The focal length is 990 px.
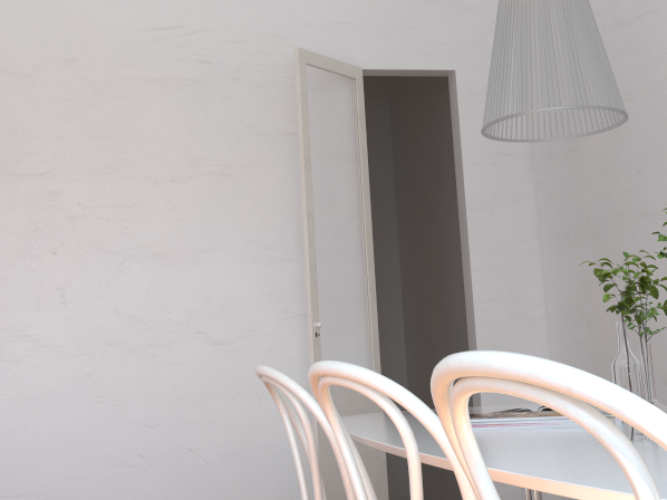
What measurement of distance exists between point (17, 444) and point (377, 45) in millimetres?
2275

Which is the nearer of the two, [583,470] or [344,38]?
[583,470]

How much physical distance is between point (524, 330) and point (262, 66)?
163cm

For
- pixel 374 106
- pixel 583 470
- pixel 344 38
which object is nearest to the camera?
pixel 583 470

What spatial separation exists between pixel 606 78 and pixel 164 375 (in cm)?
256

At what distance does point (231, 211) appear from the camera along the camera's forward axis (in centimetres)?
417

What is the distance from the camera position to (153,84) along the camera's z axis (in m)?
4.17

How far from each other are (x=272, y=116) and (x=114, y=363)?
1238mm

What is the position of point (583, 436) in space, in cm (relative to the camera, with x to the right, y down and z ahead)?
(42, 31, 170)

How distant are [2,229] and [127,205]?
0.51 metres

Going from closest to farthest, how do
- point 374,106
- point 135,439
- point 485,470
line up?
point 485,470 → point 135,439 → point 374,106

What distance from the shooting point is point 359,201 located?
4.24 metres

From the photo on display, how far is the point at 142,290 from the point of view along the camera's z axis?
4.05 meters

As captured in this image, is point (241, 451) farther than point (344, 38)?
No

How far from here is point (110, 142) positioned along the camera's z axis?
410 centimetres

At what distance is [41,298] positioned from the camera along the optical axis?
397 centimetres

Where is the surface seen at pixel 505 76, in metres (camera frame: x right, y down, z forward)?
(0.34, -0.35, 1.97)

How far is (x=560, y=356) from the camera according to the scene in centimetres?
430

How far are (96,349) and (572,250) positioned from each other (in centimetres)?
200

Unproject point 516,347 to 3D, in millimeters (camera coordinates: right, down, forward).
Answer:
(799, 423, 4373)

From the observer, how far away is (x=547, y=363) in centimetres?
80

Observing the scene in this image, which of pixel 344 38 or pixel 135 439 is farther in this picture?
pixel 344 38

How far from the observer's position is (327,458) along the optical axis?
387 cm
